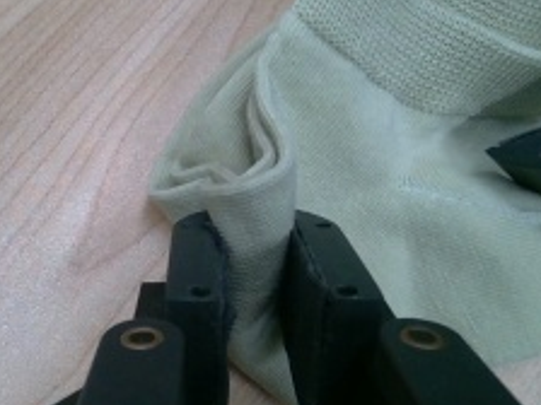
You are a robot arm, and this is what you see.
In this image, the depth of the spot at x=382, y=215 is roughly 101 mm.
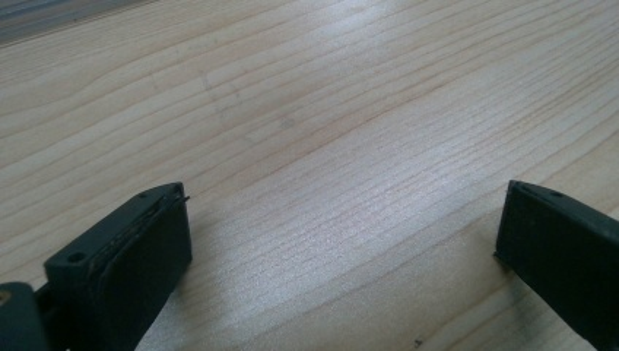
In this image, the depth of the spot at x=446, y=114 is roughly 119 mm.
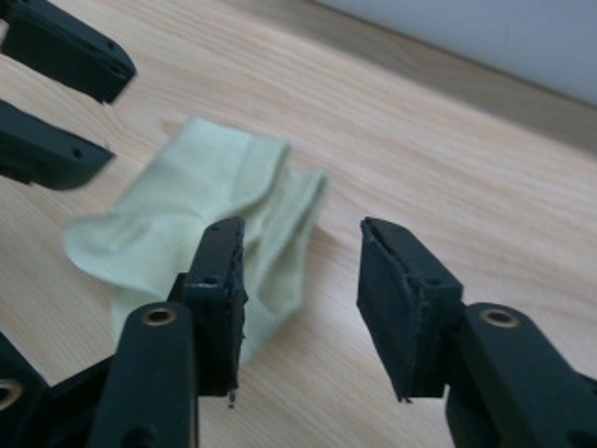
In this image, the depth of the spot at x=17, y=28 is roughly 124 mm.
